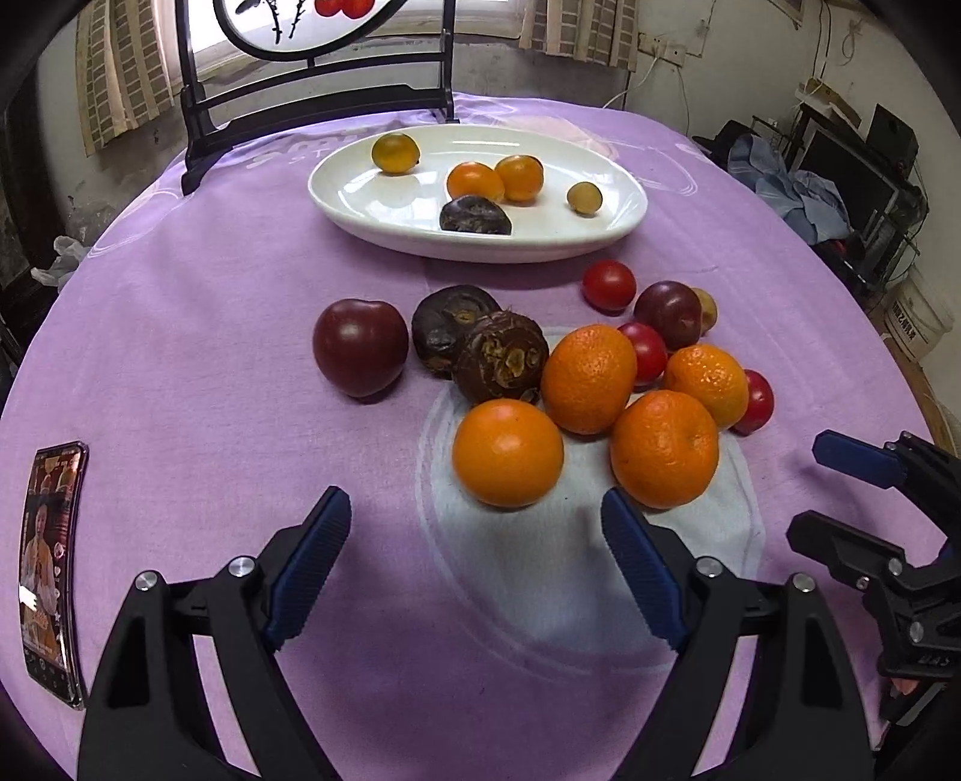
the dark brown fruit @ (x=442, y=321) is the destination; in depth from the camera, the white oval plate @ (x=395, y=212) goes closer
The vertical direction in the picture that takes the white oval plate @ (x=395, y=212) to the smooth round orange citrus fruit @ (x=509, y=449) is down.
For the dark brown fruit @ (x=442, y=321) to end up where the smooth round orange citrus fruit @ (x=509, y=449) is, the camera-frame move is 2.4 cm right, 4.8 cm down and 4.2 cm back.
